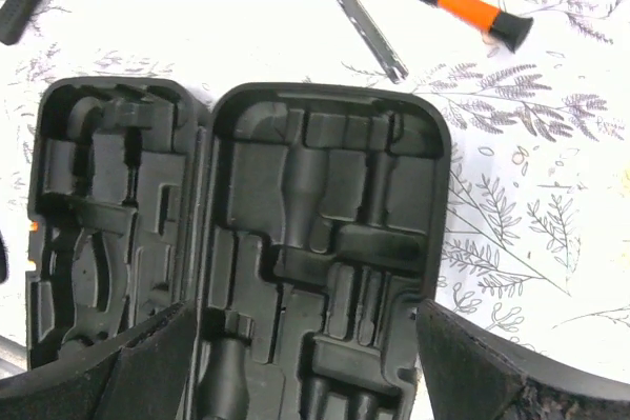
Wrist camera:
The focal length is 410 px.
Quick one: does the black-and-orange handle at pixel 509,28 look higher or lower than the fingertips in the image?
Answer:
The black-and-orange handle at pixel 509,28 is higher in the image.
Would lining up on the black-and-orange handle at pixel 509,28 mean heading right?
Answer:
Yep
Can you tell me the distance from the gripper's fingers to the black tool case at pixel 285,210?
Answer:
The straight-line distance between the gripper tips and the black tool case is 11.4cm.
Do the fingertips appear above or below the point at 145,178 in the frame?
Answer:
The fingertips appear below the point at 145,178 in the frame.
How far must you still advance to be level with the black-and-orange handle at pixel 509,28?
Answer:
The forward offset of the black-and-orange handle at pixel 509,28 from the gripper's fingertips along the gripper's pointing direction is 13.6cm.
